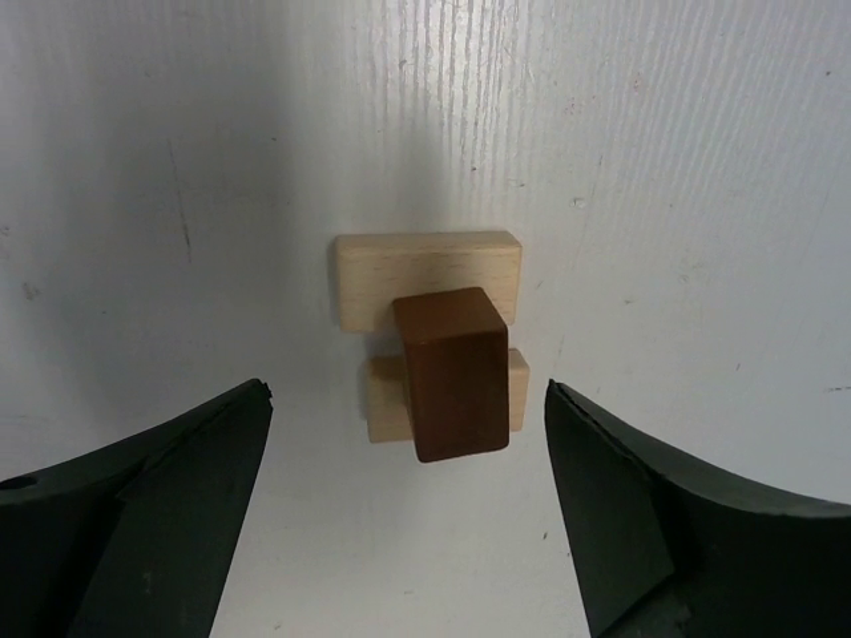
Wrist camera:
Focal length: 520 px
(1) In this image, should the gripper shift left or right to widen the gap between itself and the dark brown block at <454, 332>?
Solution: left
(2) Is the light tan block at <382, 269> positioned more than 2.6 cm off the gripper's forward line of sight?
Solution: no
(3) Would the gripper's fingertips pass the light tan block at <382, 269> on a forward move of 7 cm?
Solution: yes
